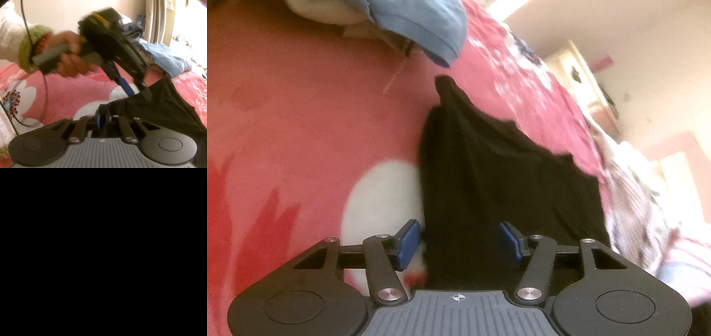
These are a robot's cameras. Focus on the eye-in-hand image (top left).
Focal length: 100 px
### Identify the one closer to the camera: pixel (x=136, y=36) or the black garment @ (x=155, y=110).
black garment @ (x=155, y=110)

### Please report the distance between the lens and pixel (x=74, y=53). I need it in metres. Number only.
0.143

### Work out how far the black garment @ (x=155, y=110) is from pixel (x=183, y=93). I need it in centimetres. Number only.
13.6

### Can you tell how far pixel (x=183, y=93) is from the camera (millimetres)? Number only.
217

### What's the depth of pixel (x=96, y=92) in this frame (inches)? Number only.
9.5

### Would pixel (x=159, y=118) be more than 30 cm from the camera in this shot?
No.

